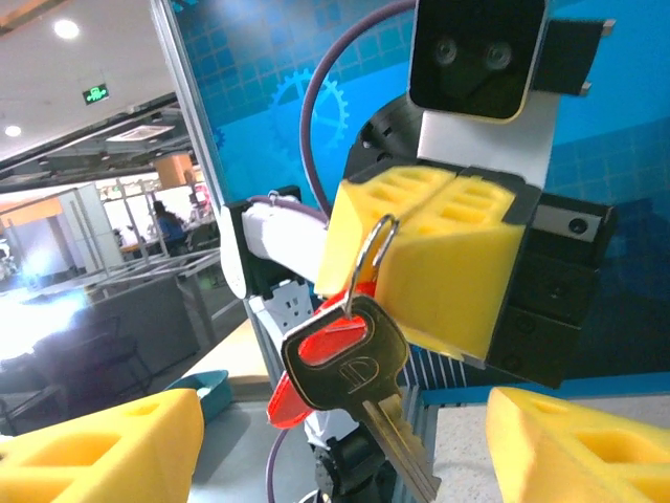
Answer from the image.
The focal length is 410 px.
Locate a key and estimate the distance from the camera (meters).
<345, 362>, 0.09 metres
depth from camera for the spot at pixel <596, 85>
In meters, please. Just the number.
0.60
